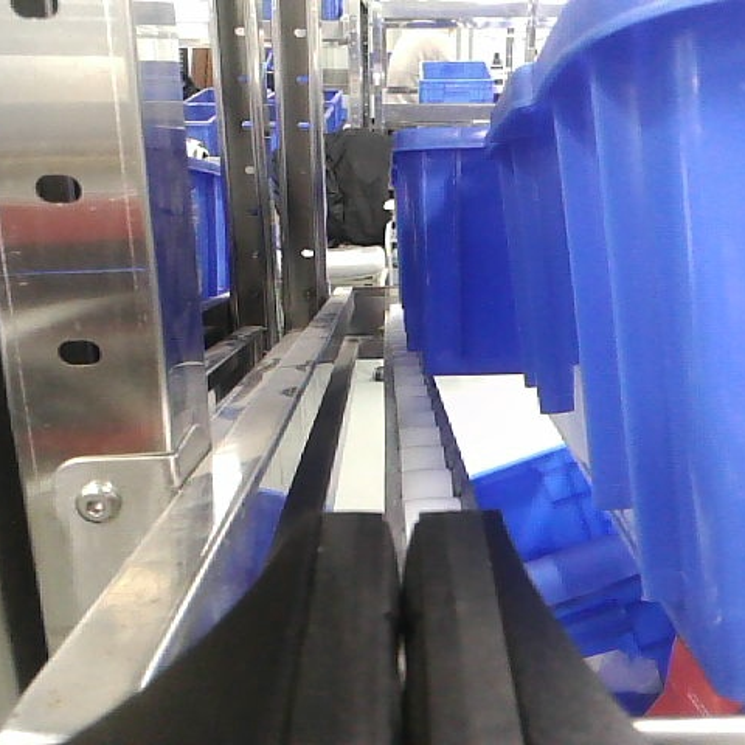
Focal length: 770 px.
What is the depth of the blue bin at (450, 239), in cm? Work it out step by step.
Actual span ≈ 17.0 cm
Edge pixels: (437, 127), (466, 373)
Span in pixels = √((466 − 437)² + (373 − 127)²) = 248 px
Depth = focal length × actual span / span in pixels = 770 × 17.0 / 248 = 52.8 cm
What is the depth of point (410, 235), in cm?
53.5
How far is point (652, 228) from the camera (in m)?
0.179
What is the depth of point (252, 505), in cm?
24.4
